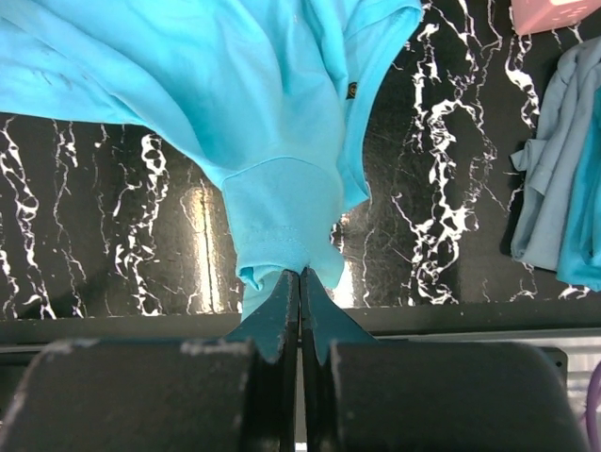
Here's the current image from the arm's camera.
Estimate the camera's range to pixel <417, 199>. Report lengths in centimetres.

Approximately 38.9 cm.

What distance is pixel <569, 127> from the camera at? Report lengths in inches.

13.5 in, roughly.

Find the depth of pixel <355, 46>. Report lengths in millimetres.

It's 356 mm away.

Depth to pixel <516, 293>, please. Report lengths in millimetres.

Depth: 394 mm.

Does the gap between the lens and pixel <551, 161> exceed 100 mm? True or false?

True

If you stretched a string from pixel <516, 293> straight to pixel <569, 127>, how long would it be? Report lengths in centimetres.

The distance is about 17.5 cm.

